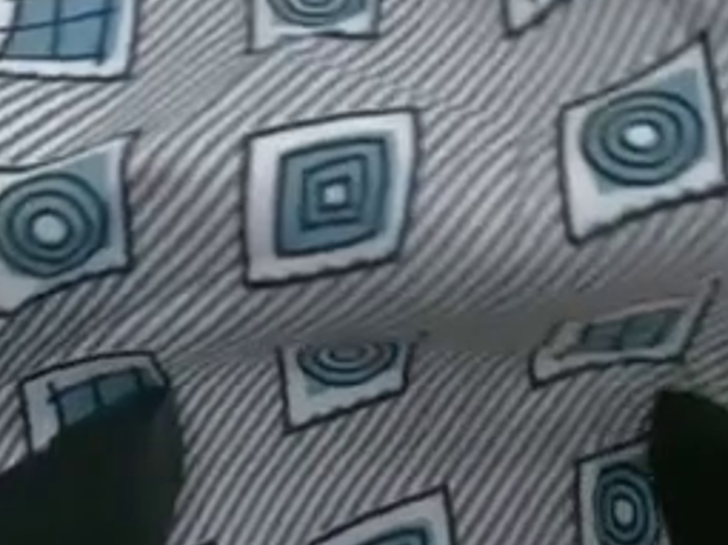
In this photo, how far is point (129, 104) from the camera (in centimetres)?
10.4

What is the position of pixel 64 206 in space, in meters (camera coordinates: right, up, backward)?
(-0.032, 0.007, -0.098)

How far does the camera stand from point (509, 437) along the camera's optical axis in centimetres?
10.8

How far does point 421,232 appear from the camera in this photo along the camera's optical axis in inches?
3.87

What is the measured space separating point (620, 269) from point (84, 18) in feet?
0.224

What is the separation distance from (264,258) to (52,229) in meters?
0.023

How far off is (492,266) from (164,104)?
4.1 cm

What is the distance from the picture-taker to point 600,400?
107mm

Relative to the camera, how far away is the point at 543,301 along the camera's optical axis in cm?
10.1

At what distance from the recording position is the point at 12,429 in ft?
0.335

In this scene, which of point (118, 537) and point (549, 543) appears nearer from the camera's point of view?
point (118, 537)

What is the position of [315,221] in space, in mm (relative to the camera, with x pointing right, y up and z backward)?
(-5, 5, -99)

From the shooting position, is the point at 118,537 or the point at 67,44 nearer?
the point at 118,537

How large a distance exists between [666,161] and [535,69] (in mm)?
18

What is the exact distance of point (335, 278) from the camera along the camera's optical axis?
0.327ft

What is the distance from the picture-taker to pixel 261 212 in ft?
0.322

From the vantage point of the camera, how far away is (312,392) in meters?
0.105

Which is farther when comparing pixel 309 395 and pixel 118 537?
pixel 309 395

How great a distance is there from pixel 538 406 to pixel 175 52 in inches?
2.33

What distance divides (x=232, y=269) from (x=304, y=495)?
0.088ft

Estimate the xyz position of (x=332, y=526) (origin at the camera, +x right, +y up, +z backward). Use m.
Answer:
(-0.004, -0.028, -0.104)
